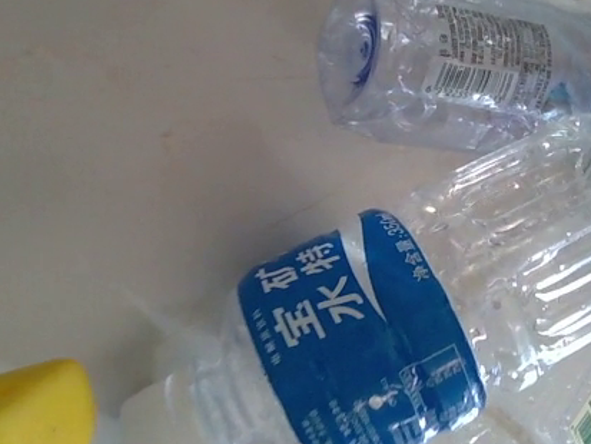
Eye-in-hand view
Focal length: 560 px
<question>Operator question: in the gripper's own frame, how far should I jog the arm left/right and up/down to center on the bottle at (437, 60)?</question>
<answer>Right by 0.9 in and up by 1.3 in</answer>
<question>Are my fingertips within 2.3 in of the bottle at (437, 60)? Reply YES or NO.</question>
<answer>NO</answer>
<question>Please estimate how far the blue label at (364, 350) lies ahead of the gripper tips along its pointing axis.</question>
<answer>About 1.2 in</answer>
